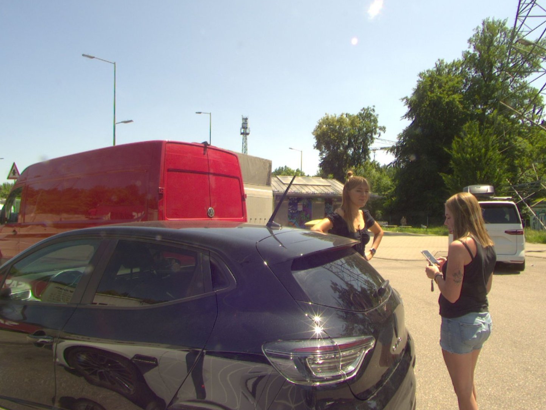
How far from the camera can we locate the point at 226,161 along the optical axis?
19.4 feet

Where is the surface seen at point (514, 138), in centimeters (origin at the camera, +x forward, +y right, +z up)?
(5023, 3245, 854)

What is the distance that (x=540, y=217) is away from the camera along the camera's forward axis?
37407 mm

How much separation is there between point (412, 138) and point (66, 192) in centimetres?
5138

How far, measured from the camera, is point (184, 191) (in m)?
5.17

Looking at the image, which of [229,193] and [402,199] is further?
[402,199]

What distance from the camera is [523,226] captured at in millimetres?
9616

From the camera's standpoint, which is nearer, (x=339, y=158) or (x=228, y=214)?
(x=228, y=214)

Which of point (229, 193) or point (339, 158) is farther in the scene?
point (339, 158)

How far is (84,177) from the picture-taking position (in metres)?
6.01

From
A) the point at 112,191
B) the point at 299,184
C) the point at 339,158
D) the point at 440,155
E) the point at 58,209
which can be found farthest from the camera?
the point at 339,158

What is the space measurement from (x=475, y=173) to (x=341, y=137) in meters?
34.2

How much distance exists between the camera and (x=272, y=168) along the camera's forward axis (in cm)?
964

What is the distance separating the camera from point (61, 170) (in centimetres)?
655

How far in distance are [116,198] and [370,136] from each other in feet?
203

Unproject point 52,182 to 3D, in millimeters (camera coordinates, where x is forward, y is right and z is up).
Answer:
(6665, -3937, 389)

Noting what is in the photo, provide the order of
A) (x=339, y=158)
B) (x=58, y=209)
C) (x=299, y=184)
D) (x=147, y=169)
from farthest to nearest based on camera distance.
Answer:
(x=339, y=158) → (x=299, y=184) → (x=58, y=209) → (x=147, y=169)

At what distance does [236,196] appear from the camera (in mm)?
6058

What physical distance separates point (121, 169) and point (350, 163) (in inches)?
2368

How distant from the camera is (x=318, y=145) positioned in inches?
2548

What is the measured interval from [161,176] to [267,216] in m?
4.68

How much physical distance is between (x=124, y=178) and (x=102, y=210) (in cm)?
67

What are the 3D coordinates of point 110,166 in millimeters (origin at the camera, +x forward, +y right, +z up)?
(5591, -2444, 549)
